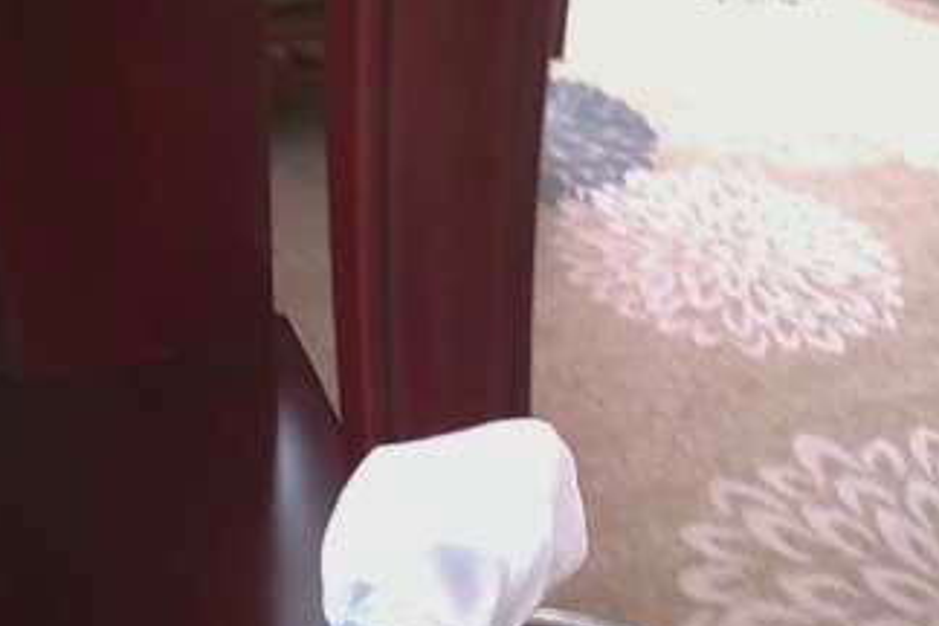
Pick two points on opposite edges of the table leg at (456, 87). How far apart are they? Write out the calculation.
Real span ≈ 7.0 cm
Edges: (326, 83), (546, 90)
Span in the image = √((546 − 326)² + (90 − 83)²) = 220 px
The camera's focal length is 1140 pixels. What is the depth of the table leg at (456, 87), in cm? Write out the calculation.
Depth = focal length × real span / span in the image = 1140 × 7.0 / 220 = 36.3 cm
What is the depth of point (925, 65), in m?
1.447
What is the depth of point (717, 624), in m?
0.701
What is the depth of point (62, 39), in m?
0.638
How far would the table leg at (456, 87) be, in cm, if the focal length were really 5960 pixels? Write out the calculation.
Depth = focal length × real span / span in the image = 5960 × 7.0 / 220 = 189.6 cm
